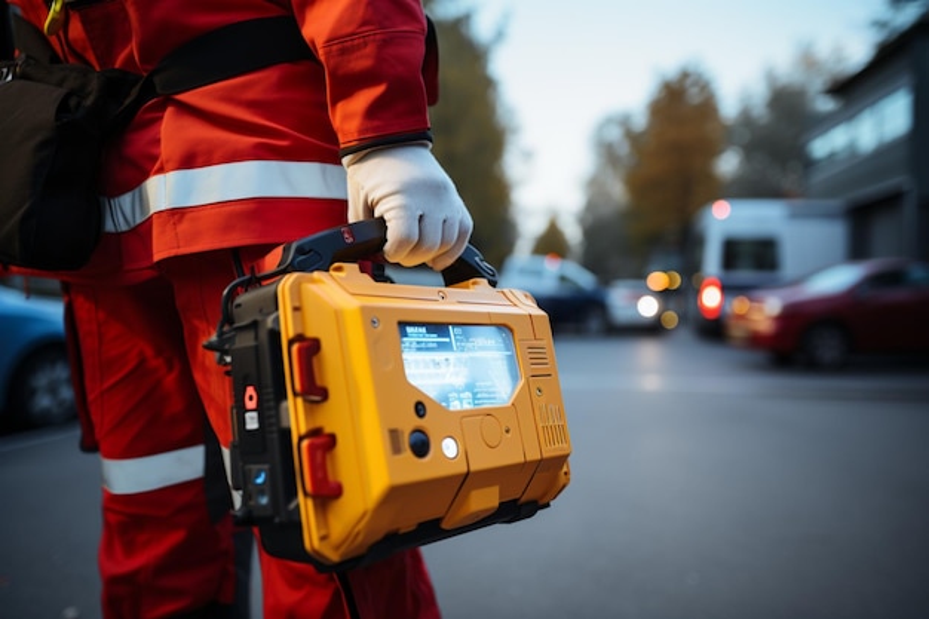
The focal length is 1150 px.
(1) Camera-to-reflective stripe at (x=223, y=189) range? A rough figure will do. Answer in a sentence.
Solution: The distance between the lens and the reflective stripe at (x=223, y=189) is 43 inches.
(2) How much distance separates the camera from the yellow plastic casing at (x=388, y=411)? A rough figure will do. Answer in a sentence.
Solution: The range from the camera to the yellow plastic casing at (x=388, y=411) is 37 inches.
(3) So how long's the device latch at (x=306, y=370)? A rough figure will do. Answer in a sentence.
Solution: Along its longest axis, the device latch at (x=306, y=370) measures 2 inches.
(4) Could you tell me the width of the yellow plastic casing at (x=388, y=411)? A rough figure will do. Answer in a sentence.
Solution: For the yellow plastic casing at (x=388, y=411), the width is 10 inches.
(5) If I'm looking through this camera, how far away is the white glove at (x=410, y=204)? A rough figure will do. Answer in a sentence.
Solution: Along the camera's viewing axis, the white glove at (x=410, y=204) is 42 inches out.
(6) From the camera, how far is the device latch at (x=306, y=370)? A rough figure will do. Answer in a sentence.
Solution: The camera depth at the device latch at (x=306, y=370) is 37 inches.
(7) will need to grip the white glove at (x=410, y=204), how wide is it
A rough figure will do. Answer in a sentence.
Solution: Edge to edge, the white glove at (x=410, y=204) spans 3 inches.
